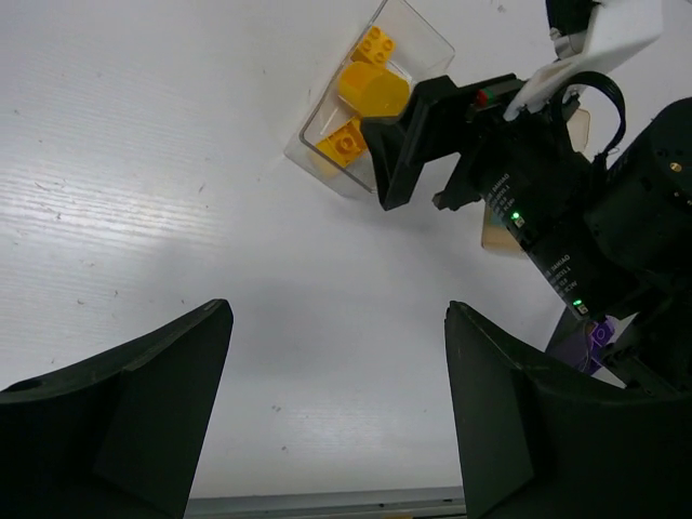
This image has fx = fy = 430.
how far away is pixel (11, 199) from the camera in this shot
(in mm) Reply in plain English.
Pixel (11, 199) appears at a camera distance of 314 millimeters.
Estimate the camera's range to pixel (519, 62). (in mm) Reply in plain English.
Pixel (519, 62) appears at a camera distance of 495 millimeters.
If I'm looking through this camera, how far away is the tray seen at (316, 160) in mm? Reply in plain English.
The tray seen at (316, 160) appears at a camera distance of 392 millimeters.
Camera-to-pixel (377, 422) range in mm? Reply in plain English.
The distance from the camera to pixel (377, 422) is 440 millimeters.
